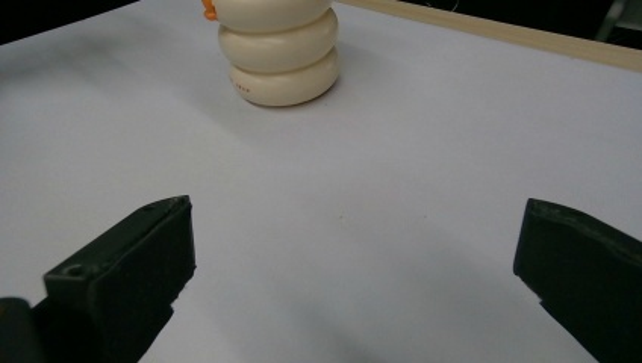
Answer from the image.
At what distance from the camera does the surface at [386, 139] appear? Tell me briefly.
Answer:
That's 0.252 m.
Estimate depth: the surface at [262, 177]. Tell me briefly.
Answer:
Its depth is about 0.237 m.
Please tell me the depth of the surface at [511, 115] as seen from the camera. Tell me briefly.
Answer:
Approximately 0.258 m.
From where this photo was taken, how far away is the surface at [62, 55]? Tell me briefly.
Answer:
Looks like 0.423 m.
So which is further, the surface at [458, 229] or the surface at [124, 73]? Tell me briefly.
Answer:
The surface at [124, 73], it's more distant.
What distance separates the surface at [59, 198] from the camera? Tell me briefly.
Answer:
Roughly 0.242 m.
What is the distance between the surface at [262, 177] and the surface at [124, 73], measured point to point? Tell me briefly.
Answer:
Around 0.256 m, point to point.
